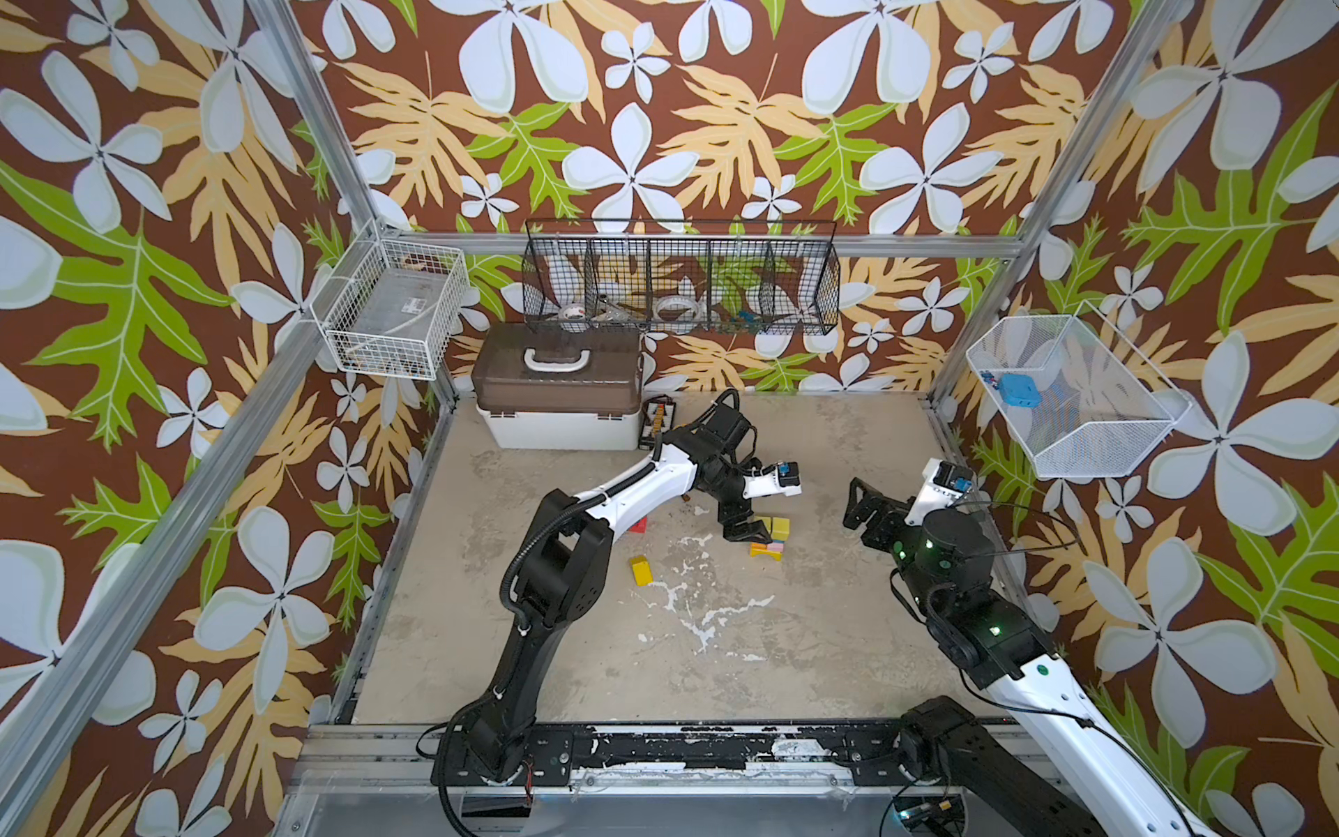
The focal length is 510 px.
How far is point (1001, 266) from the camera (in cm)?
98.6
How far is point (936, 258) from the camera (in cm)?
99.6
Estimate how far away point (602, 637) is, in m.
0.87
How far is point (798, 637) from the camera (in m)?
0.87
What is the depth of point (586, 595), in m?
0.56
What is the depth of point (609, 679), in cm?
83.1
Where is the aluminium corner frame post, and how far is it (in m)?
(1026, 239), 0.935 m
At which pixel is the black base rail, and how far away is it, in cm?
(869, 752), 75.5 cm
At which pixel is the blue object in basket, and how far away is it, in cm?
(1020, 390), 87.2 cm
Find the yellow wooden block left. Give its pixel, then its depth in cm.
(641, 567), 93.2 cm
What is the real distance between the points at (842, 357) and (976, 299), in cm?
28.5
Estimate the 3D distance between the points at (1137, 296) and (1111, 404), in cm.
15.6
